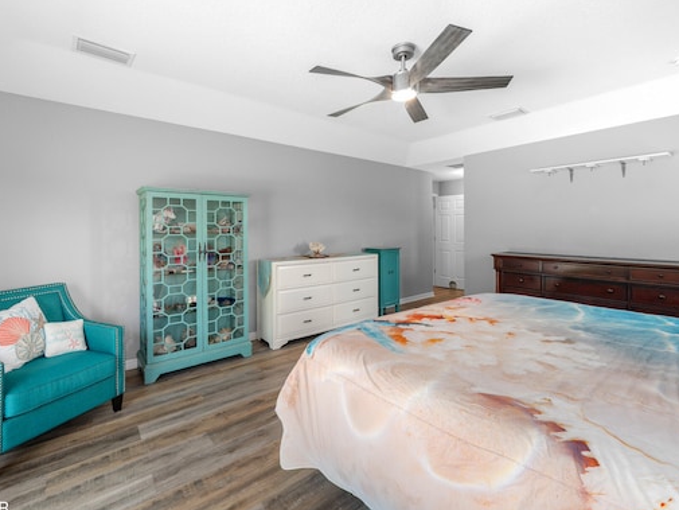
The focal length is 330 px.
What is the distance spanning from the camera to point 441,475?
1.13 meters

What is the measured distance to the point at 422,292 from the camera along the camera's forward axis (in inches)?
247

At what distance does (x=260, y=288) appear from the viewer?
3987mm

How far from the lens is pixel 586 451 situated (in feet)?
3.04

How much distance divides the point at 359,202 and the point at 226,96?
8.26ft

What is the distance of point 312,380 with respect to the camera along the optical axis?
5.49 feet

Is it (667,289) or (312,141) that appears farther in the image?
(312,141)

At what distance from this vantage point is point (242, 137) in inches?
151

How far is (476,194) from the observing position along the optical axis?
195 inches

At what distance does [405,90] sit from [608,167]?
2.99 meters

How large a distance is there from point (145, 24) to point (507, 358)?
2893 millimetres

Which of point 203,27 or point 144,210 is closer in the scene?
point 203,27

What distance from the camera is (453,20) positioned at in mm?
2152

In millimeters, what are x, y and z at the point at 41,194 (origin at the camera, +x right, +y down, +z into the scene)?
(-2531, -515, 2722)

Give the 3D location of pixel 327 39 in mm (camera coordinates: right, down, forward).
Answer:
(-93, -1547, 2344)

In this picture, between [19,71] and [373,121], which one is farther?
[373,121]

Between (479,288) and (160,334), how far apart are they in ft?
13.6

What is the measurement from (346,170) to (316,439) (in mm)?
3949

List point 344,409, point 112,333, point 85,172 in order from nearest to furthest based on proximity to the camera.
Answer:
1. point 344,409
2. point 112,333
3. point 85,172

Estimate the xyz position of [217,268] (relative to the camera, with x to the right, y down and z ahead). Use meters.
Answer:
(-1.26, 0.13, 3.37)

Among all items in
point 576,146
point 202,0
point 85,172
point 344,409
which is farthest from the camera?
point 576,146

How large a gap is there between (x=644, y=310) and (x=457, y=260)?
3958 millimetres

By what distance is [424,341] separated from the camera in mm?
1736
